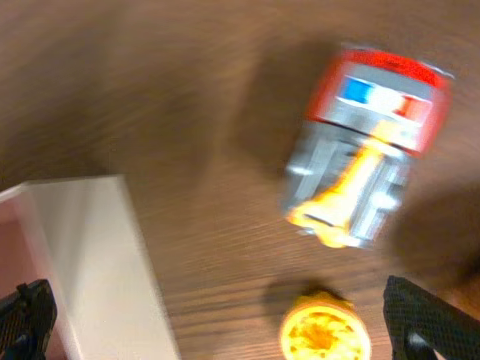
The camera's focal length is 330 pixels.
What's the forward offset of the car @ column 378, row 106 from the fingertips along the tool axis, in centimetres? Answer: 6.8
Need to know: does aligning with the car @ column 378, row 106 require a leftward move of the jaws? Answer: No.
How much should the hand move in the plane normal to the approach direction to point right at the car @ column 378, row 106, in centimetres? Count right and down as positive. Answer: 7.2, -4.2
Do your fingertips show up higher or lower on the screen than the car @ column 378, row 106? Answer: Lower.
